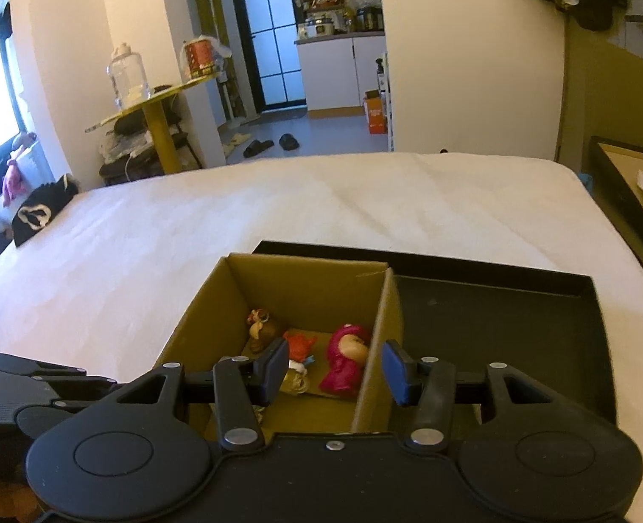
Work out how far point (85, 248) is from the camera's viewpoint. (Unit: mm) 591
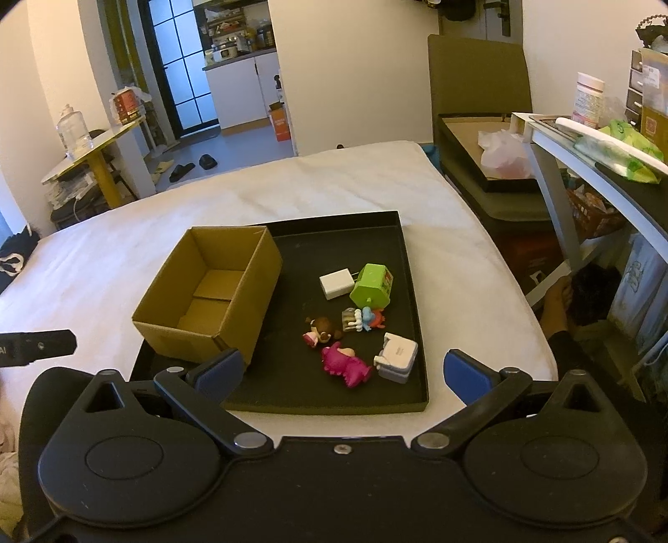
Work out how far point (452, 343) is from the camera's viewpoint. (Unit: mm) 380
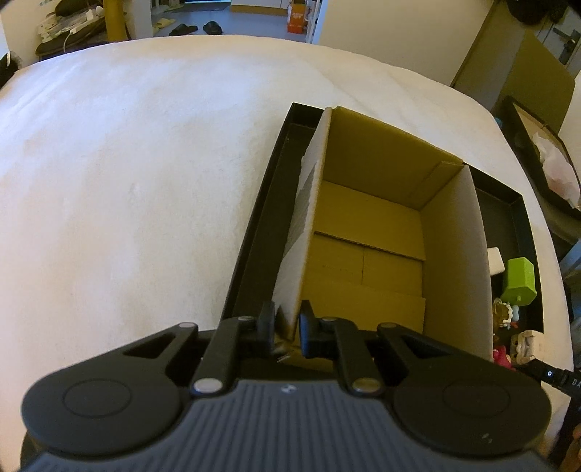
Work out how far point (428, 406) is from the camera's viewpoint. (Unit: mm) 47
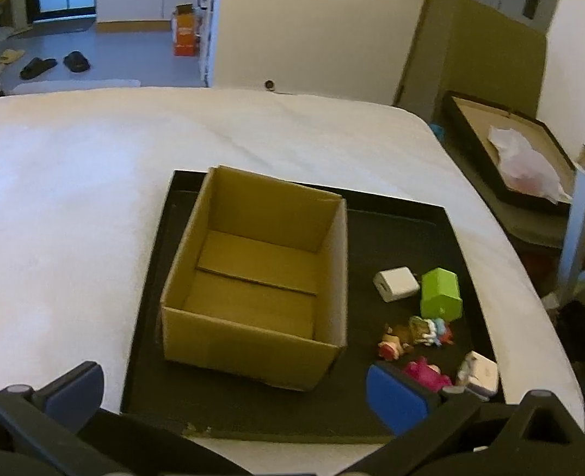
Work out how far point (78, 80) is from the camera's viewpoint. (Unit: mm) 1738
